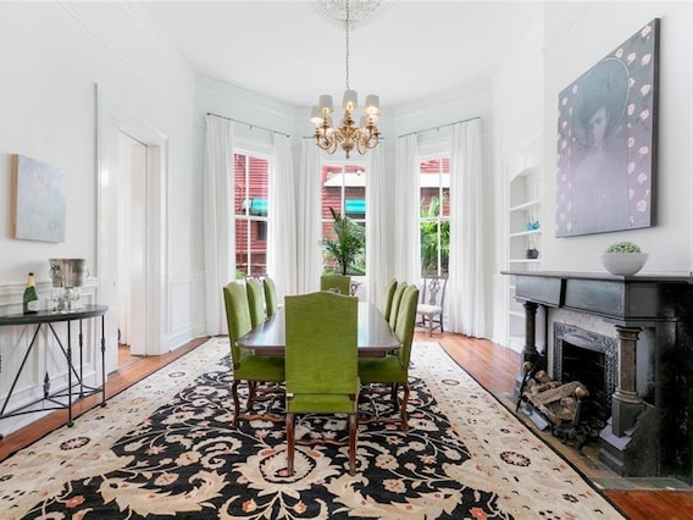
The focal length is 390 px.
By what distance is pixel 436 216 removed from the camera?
21.2 ft

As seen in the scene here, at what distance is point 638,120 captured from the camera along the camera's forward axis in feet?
7.55

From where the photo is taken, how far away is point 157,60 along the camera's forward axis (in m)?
4.61

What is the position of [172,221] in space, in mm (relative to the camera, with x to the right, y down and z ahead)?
(-2281, -504, 5051)

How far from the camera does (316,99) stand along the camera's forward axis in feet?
21.0

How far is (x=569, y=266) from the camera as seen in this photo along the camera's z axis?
3.09 meters

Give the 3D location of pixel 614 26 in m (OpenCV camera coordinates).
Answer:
(1.79, -1.57, 2.61)

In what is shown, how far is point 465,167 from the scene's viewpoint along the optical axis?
229 inches

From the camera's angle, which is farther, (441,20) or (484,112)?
(484,112)

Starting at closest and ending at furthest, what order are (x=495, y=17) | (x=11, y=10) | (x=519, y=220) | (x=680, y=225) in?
1. (x=680, y=225)
2. (x=11, y=10)
3. (x=495, y=17)
4. (x=519, y=220)

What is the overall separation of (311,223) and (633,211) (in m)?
4.76

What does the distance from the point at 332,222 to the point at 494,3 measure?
387 cm

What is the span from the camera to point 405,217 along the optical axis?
6355 millimetres

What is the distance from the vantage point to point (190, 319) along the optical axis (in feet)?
18.2

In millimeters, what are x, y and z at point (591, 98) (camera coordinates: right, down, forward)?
(1739, -1151, 2764)

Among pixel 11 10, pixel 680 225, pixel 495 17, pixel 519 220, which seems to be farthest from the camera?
pixel 519 220

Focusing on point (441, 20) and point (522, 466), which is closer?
point (522, 466)

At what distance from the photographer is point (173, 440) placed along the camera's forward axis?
2486 millimetres

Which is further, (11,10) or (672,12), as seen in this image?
(11,10)

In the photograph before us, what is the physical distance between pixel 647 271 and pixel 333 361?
191cm

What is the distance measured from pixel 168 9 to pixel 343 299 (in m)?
4.00

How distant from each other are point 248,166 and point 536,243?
175 inches

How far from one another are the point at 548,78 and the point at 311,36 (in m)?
2.66
